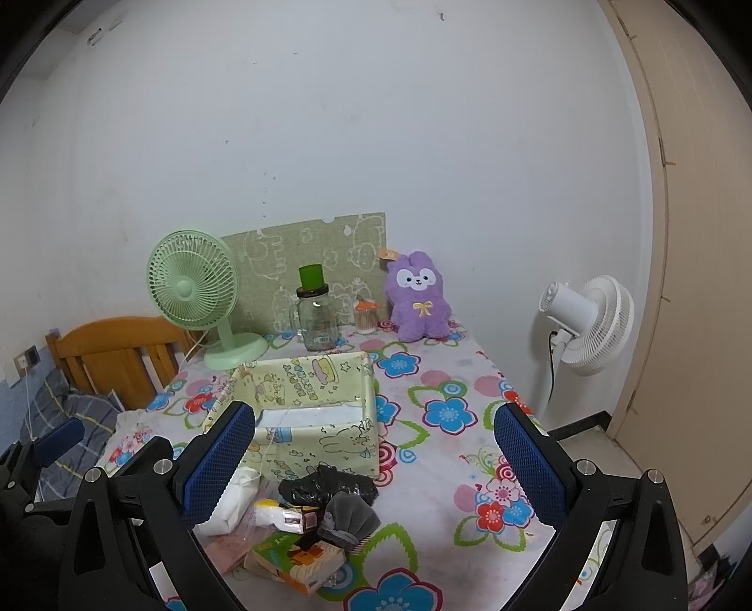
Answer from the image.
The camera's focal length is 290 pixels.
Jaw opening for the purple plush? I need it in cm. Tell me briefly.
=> The purple plush: about 12.0 centimetres.
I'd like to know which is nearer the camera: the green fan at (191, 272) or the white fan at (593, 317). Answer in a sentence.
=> The green fan is closer to the camera.
